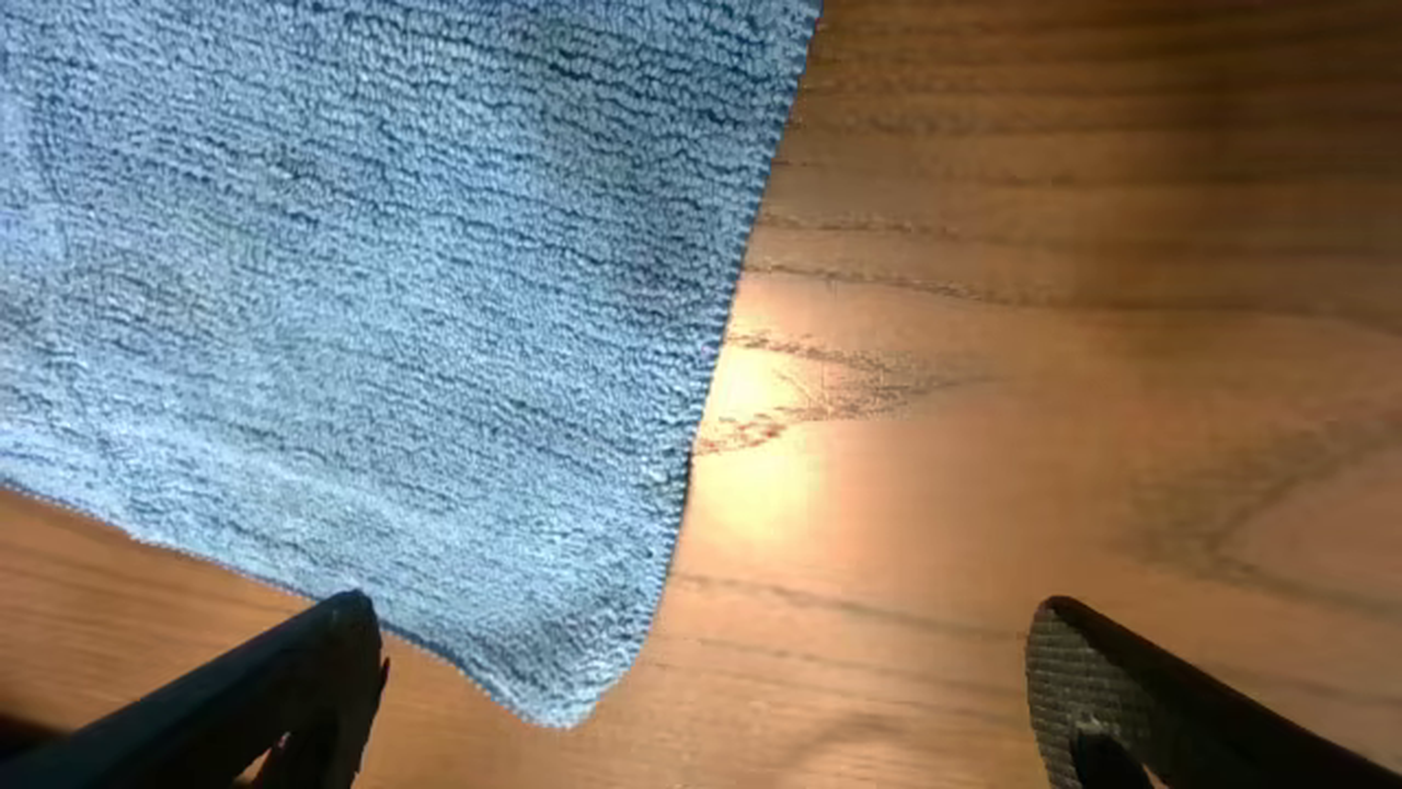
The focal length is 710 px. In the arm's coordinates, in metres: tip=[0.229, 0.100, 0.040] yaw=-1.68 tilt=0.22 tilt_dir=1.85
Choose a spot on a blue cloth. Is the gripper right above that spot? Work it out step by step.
Blue cloth: pixel (377, 211)
Where the gripper would land: (751, 432)
Gap right in the picture ≈ -0.073 m
Gap up in the picture ≈ 0.041 m
Picture right, in the arm's axes = (cos(yaw), sin(yaw)) = (cos(-1.68), sin(-1.68)) = (-0.109, -0.994)
Picture up, in the arm's axes = (-sin(yaw), cos(yaw)) = (0.994, -0.109)
Move = gap right × picture right + gap up × picture up = -0.073 × (-0.109, -0.994) + 0.041 × (0.994, -0.109) = (0.049, 0.068) m
Goal = tip + move = (0.229, 0.100) + (0.049, 0.068) = (0.278, 0.168) m
Length of the move = √(0.049² + 0.068²) = 0.084 m
Lined up (within 0.02 m)? 0.084 ≥ 0.02, so no
